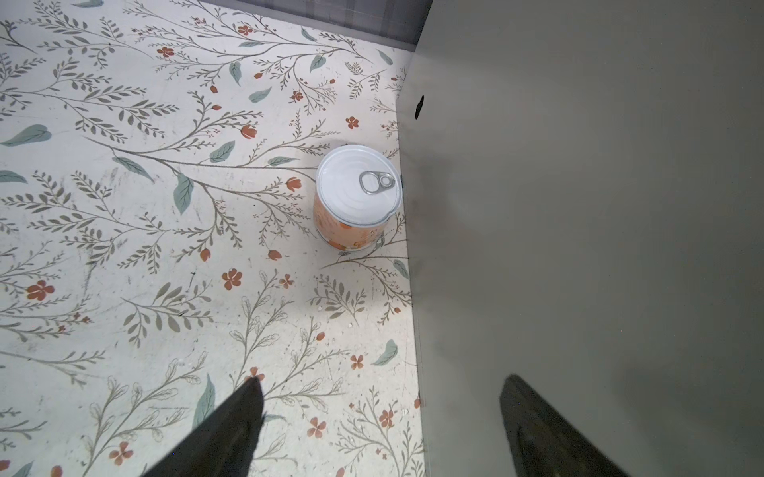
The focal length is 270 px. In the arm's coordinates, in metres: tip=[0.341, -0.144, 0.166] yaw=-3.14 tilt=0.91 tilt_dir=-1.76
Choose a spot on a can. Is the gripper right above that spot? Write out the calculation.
Can: pixel (359, 191)
Where the gripper would land: (336, 379)
Offset right in the picture: about 0.004 m
Offset up in the picture: about 0.137 m
Picture right, in the arm's axes = (cos(yaw), sin(yaw)) = (cos(-3.14), sin(-3.14)) = (-1.000, -0.002)
Picture up, in the arm's axes = (-sin(yaw), cos(yaw)) = (0.002, -1.000)
Move = offset right * picture right + offset up * picture up = 0.004 * (-1.000, -0.002) + 0.137 * (0.002, -1.000) = (-0.004, -0.137) m
New position = tip + move = (0.341, -0.144) + (-0.004, -0.137) = (0.337, -0.281) m
Length of the move = sqrt((-0.004)^2 + (-0.137)^2) = 0.137 m
Lined up (within 0.02 m)? 0.137 >= 0.02, so no
